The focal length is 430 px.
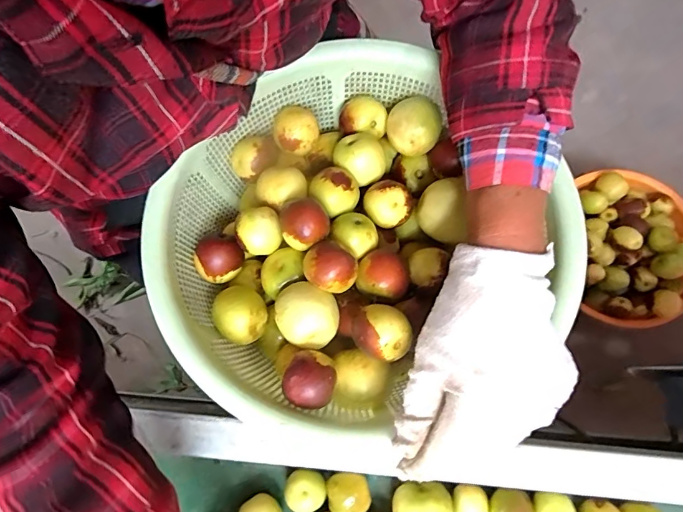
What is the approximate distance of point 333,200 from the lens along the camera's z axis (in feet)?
1.12

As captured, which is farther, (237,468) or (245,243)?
(237,468)

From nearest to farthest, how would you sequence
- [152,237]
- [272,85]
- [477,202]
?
1. [477,202]
2. [152,237]
3. [272,85]

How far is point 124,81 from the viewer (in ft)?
0.54

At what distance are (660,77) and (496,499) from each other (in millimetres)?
1033

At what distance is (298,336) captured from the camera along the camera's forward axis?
297mm

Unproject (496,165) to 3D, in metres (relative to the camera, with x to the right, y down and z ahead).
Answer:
(0.097, -0.057, 0.273)

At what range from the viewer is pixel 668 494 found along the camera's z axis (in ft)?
1.25

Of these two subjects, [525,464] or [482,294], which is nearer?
[482,294]

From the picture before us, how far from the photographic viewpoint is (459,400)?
0.24 m

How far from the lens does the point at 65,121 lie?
186 millimetres

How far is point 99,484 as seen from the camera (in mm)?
282

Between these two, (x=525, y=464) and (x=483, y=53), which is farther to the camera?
(x=525, y=464)

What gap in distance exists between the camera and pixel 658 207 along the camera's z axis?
742mm

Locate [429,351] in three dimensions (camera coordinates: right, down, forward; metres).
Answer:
(0.052, 0.057, 0.257)

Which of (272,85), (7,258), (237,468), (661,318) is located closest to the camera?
(7,258)

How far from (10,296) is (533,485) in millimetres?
427

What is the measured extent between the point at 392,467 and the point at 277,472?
0.374 ft

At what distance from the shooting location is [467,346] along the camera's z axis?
0.24 m

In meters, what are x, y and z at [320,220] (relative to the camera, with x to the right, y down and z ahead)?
(-0.016, -0.027, 0.321)

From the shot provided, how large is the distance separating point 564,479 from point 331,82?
407 millimetres

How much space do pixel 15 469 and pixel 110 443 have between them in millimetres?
56

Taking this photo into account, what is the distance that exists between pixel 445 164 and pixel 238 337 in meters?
0.22
